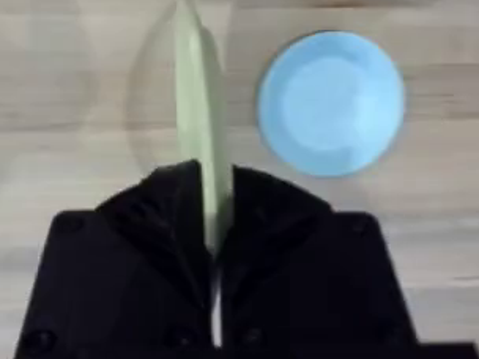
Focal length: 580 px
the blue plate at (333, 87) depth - 45.4 centimetres
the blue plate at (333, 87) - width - 11.4 centimetres
